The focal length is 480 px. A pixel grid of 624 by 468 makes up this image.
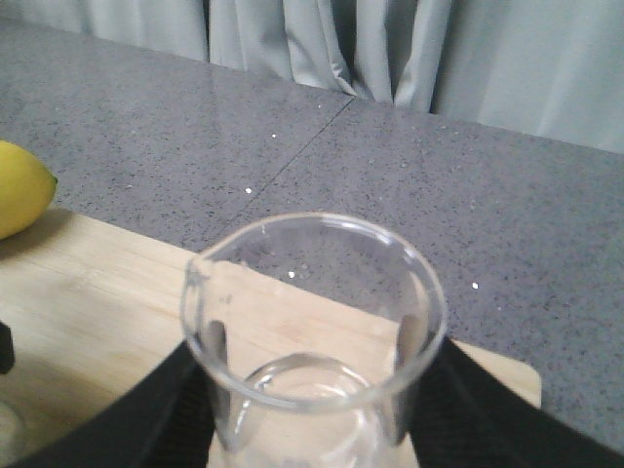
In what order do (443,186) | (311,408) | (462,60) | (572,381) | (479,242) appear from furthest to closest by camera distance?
(462,60) > (443,186) > (479,242) > (572,381) > (311,408)

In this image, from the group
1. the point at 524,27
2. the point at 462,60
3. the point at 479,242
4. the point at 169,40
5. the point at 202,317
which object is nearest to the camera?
the point at 202,317

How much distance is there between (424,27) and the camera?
0.471 m

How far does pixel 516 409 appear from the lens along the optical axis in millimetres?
75

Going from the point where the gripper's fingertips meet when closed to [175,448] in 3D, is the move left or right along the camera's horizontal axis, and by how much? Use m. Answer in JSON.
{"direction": "left", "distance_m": 0.023}

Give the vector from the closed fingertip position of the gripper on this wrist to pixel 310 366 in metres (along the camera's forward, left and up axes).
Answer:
(0.007, 0.002, -0.005)

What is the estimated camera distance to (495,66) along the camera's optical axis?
50.3 cm

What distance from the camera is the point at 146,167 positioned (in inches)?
15.84

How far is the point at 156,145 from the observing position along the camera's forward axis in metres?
0.432

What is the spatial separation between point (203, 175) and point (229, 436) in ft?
1.060

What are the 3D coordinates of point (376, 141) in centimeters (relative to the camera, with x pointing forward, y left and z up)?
(46.4, -5.9, 7.9)

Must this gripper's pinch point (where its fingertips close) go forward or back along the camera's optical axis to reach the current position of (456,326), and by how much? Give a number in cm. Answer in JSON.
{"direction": "forward", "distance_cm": 16.4}

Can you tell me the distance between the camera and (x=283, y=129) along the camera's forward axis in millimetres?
473

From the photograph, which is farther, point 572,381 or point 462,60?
point 462,60

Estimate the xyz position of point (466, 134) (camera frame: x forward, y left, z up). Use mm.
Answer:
(486, -153, 91)

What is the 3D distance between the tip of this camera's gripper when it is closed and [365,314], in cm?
1.5

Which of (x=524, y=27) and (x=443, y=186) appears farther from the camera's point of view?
(x=524, y=27)

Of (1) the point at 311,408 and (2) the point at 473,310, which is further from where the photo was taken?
(2) the point at 473,310

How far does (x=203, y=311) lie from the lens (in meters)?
0.099

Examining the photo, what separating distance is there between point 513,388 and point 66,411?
7.93 inches

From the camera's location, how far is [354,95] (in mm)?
548

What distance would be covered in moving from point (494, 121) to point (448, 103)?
2.12 inches

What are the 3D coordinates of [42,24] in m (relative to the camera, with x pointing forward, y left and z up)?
(0.687, 0.390, 0.284)

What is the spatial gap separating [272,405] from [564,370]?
23.8cm

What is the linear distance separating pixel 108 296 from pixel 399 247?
20.6 cm

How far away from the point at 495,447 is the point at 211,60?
2.024 ft

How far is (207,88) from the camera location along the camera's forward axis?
54.1cm
